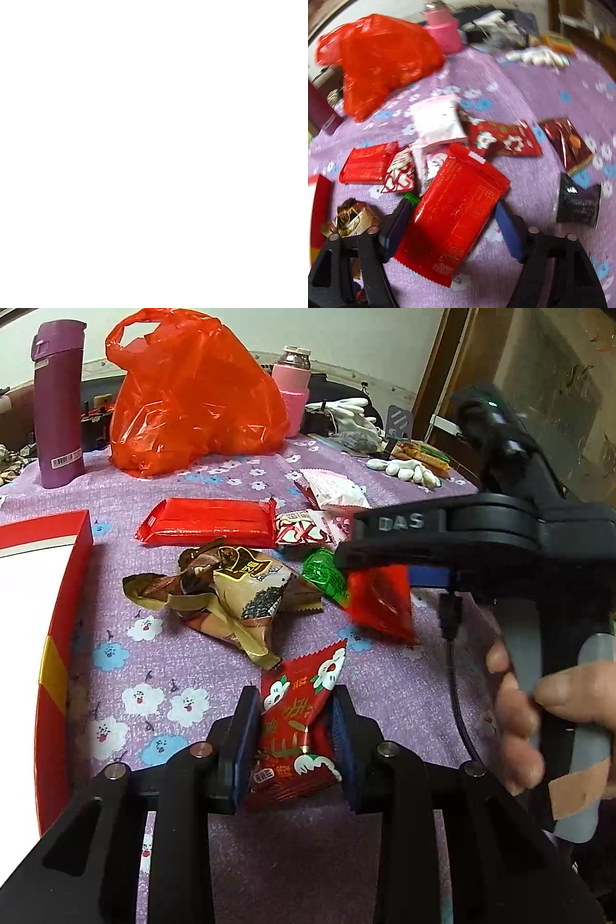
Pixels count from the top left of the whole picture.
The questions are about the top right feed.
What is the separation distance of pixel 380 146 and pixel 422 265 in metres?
0.15

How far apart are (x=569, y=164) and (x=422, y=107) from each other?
0.17 meters

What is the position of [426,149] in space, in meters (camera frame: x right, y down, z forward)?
(-0.035, -0.005, 0.141)

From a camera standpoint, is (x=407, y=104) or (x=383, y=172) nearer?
(x=383, y=172)

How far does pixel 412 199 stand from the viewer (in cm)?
12.4

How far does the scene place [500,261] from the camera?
95mm

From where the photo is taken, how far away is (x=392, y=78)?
241mm

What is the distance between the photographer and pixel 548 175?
12.4cm

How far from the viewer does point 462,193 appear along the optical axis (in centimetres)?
10.8

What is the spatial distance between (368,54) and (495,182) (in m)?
0.30

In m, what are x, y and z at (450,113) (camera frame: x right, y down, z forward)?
(-0.011, -0.039, 0.137)

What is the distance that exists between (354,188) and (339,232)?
0.08m

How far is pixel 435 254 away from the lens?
0.09 metres

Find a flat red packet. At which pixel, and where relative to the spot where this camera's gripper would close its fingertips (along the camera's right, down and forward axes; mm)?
(455, 210), offset (3, -2, -23)

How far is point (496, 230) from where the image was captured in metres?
0.11

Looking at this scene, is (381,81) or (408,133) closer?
(408,133)

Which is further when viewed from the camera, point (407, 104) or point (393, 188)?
point (407, 104)

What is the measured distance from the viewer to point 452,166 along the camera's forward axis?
4.41 inches
